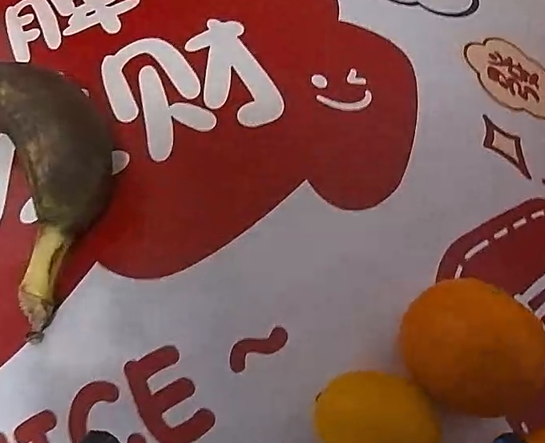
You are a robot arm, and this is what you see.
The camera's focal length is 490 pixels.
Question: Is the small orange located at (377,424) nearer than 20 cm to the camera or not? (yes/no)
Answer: yes

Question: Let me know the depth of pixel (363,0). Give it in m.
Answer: approx. 0.245 m

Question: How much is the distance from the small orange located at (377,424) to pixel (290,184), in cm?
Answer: approx. 9.6 cm

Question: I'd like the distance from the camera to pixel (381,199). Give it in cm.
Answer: approx. 18.3 cm

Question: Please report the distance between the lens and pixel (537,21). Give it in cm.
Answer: approx. 25.3 cm

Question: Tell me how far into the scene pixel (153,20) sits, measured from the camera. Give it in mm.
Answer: approx. 232 mm

